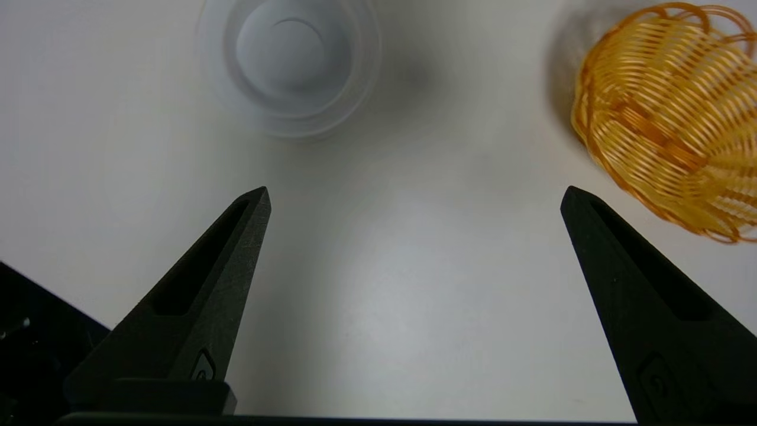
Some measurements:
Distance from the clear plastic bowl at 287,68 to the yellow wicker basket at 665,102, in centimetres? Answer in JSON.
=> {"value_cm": 25.7}
